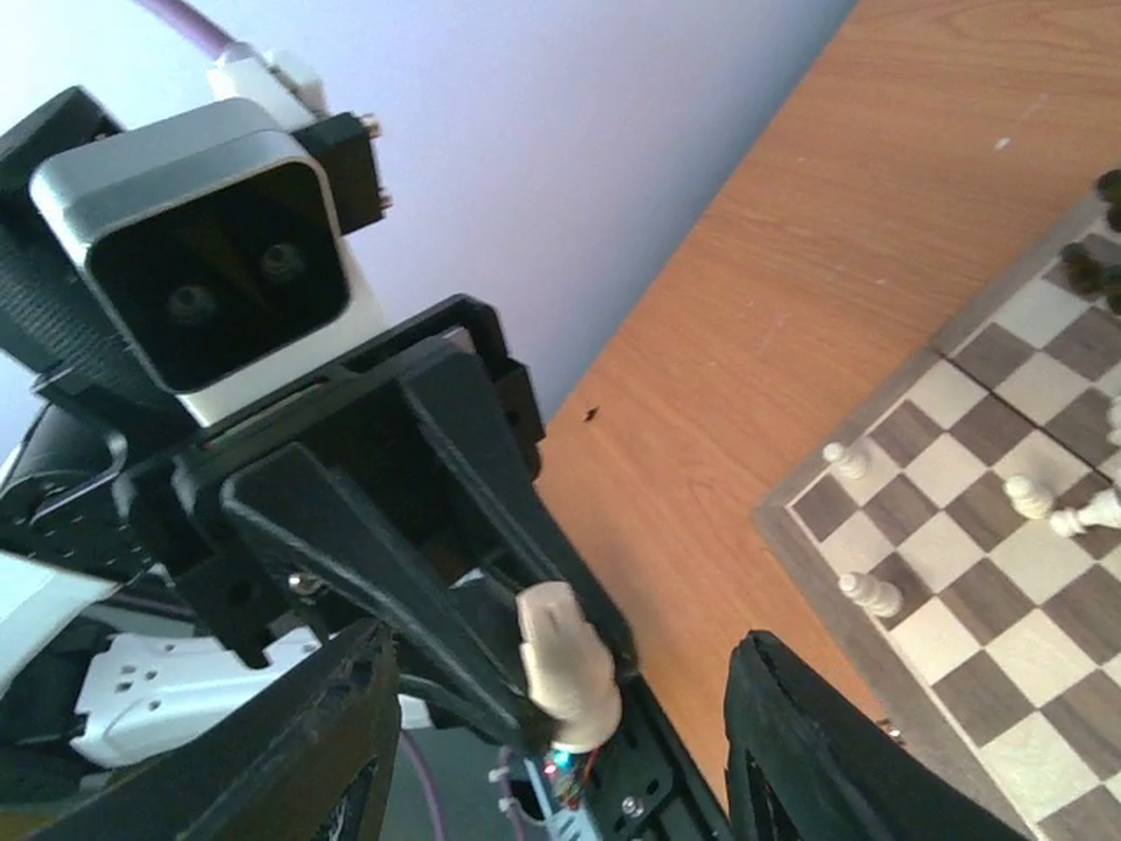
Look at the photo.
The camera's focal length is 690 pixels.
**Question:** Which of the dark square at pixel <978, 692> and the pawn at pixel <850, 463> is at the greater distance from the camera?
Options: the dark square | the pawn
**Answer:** the pawn

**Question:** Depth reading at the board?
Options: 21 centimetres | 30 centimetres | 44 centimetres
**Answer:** 30 centimetres

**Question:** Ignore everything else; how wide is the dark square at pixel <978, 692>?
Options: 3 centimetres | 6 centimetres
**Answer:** 3 centimetres

